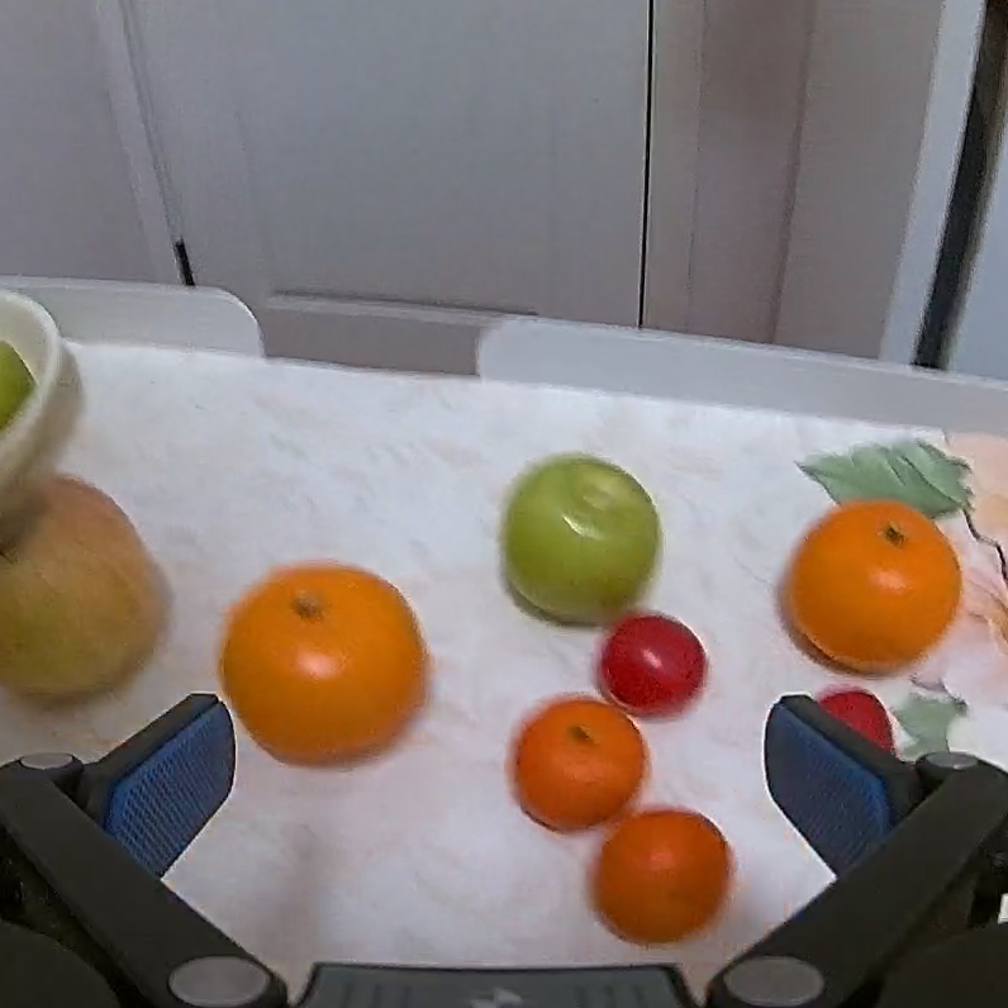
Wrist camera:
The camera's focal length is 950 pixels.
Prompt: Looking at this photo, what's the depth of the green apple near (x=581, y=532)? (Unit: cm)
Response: 28.7 cm.

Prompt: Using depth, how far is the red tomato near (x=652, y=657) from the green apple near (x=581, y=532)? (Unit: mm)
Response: 44 mm.

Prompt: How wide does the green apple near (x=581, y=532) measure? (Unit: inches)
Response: 1.9 in.

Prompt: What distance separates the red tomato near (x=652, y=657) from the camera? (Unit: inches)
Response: 10.8 in.

